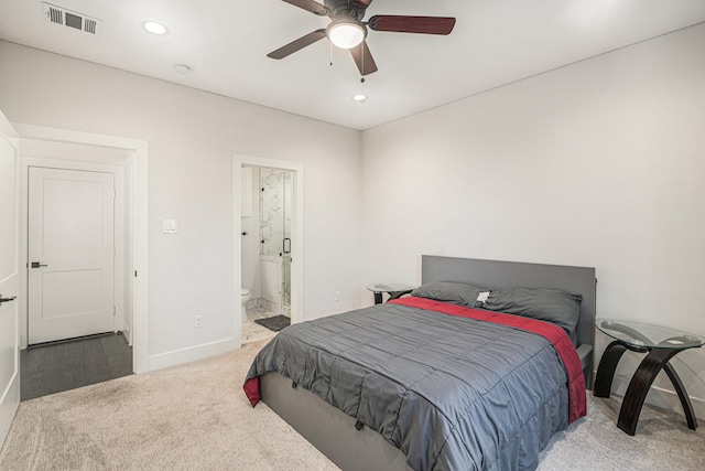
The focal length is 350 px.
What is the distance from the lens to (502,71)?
3074 mm

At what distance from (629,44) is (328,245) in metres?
3.51

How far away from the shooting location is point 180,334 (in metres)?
3.40

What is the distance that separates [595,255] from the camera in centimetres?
286

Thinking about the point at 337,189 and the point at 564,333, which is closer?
the point at 564,333

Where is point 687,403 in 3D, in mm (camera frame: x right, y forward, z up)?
(2200, 2273, -1098)

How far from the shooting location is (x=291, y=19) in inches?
91.0

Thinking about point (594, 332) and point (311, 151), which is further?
point (311, 151)

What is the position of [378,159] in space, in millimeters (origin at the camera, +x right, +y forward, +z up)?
(354, 4738, 1039)

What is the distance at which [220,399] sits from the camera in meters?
2.71

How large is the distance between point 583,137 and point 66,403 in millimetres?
4620

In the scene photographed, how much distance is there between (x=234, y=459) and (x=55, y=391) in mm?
1908

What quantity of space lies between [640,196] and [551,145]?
81 cm

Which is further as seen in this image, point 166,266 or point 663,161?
point 166,266

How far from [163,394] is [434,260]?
2.92 metres

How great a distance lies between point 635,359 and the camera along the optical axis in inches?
106

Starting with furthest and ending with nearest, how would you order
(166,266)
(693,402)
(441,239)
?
(441,239) > (166,266) > (693,402)

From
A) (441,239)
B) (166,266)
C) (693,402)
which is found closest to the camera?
(693,402)

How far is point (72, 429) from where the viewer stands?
229 centimetres

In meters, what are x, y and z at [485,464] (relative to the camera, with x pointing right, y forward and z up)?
(0.59, 1.54, -1.02)

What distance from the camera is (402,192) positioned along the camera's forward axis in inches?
174

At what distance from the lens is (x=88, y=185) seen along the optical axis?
14.0 ft

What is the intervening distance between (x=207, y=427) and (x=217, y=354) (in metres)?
1.36
